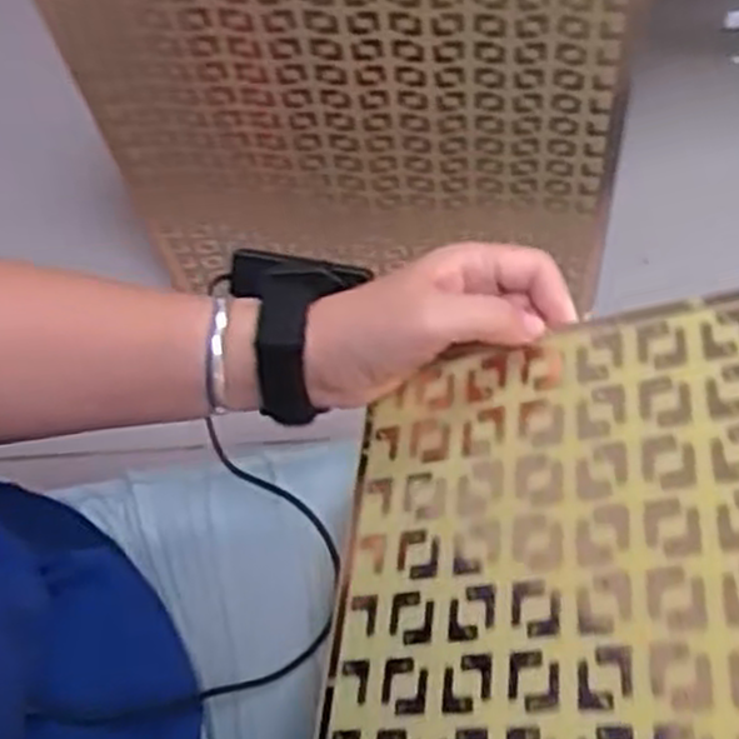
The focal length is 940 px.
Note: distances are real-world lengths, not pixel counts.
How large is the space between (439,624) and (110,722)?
0.451ft

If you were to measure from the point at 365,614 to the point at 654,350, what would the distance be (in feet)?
0.548

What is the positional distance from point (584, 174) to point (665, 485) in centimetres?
40.9

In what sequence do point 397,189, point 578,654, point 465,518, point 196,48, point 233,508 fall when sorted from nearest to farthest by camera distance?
point 578,654
point 465,518
point 233,508
point 196,48
point 397,189

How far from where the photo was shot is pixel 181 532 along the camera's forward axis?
0.572 meters

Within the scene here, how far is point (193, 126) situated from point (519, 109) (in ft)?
0.825

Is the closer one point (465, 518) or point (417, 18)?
point (465, 518)

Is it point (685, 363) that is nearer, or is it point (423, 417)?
point (685, 363)

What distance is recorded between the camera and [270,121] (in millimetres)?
709

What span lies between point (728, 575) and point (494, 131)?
431mm

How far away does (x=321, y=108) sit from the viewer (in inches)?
27.11

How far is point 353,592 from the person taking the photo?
1.434 feet

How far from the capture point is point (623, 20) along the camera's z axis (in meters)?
0.575

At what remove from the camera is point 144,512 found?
1.911 feet

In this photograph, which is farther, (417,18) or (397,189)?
(397,189)

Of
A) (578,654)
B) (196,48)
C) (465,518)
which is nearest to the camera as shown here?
(578,654)

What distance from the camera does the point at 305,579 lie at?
55.3cm

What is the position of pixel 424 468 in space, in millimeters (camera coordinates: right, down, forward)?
(27, 43, 444)

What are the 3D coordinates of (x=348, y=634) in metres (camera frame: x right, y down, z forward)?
(-0.006, 0.109, 0.431)

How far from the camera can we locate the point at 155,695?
17.84 inches

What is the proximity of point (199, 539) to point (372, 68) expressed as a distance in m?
0.325

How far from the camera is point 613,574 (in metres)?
0.369

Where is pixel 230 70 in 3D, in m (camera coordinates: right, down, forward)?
(-0.099, -0.214, 0.666)
